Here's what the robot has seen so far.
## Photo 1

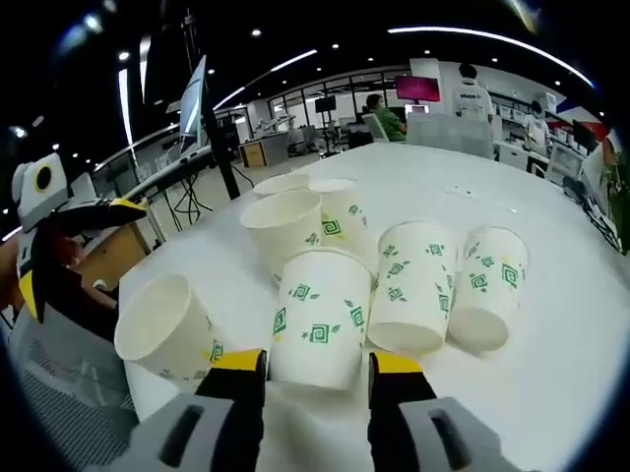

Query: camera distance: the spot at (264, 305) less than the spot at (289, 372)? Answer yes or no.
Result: no
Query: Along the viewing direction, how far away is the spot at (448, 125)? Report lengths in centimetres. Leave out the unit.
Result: 68.0
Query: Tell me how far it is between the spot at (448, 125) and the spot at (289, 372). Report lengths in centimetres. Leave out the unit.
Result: 107.4
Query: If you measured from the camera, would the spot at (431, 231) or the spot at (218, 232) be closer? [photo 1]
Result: spot at (431, 231)
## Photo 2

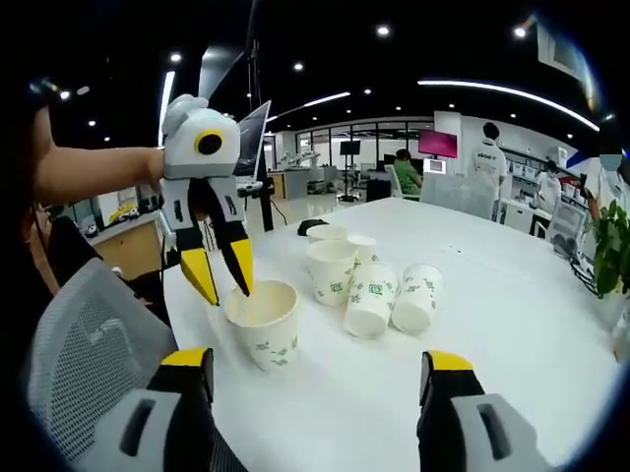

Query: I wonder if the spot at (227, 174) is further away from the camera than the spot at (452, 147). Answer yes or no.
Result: no
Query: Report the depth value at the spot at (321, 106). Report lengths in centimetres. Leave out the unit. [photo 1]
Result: 344.3
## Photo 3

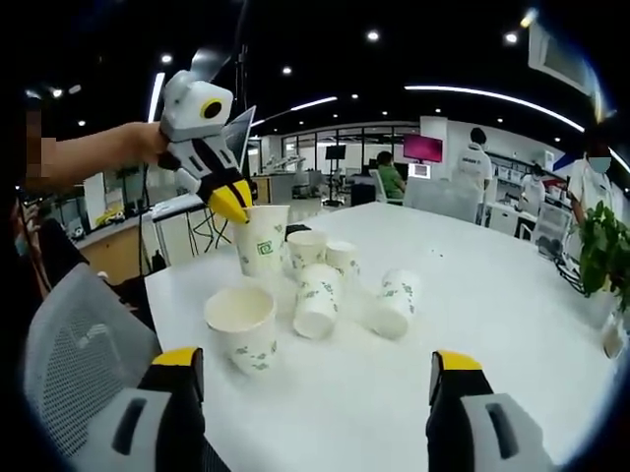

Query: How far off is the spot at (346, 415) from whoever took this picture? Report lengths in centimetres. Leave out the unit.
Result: 15.7
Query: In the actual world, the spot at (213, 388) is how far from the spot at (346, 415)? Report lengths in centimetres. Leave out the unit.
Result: 14.7
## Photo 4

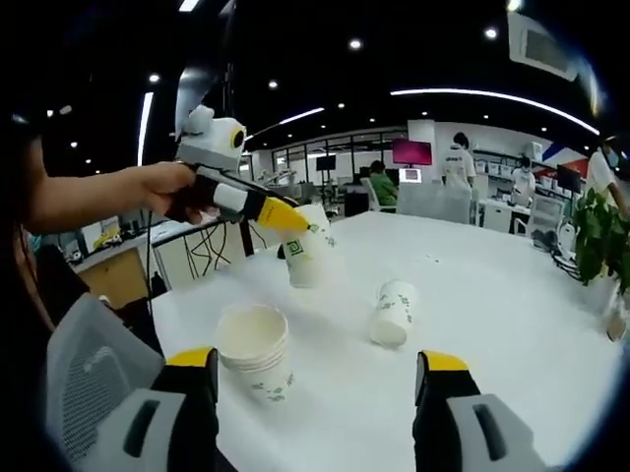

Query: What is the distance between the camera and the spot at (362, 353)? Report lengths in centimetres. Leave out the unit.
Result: 25.8
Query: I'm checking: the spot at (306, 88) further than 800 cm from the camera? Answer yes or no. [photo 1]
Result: no
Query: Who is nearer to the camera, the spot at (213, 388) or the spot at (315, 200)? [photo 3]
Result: spot at (213, 388)
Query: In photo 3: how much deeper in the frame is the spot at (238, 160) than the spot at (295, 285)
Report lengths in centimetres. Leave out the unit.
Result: 12.5
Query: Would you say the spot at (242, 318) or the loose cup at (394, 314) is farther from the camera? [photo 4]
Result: loose cup at (394, 314)
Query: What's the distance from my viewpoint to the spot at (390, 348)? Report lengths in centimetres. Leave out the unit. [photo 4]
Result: 25.9
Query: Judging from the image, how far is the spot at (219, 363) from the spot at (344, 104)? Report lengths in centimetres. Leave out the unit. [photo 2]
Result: 581.7
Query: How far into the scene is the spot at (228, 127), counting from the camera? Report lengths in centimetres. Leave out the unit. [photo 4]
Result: 18.9
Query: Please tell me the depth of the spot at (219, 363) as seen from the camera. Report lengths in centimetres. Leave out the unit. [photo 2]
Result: 20.8
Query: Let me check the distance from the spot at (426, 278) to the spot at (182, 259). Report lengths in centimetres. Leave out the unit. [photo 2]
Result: 27.7
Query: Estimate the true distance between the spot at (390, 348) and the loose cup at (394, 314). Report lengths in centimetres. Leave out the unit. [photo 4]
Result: 5.6
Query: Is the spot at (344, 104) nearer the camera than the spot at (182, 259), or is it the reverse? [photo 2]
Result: spot at (182, 259)
